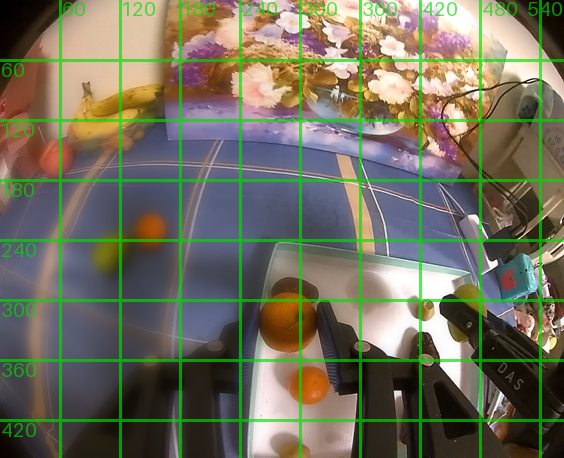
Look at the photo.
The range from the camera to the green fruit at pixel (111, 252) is one hundred seventy-six millimetres.
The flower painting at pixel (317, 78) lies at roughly two hundred thirty-nine millimetres from the camera.
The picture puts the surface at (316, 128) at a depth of three hundred four millimetres.
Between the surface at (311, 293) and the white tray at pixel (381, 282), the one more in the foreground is the surface at (311, 293).
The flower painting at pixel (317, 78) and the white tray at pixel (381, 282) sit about two hundred ninety-three millimetres from each other.
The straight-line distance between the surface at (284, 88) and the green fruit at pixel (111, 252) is three hundred nine millimetres.
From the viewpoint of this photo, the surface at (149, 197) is two hundred thirty-nine millimetres away.
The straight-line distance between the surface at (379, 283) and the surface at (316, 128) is two hundred forty-seven millimetres.
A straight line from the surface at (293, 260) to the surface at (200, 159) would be two hundred four millimetres long.
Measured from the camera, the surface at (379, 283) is two hundred thirty-six millimetres away.
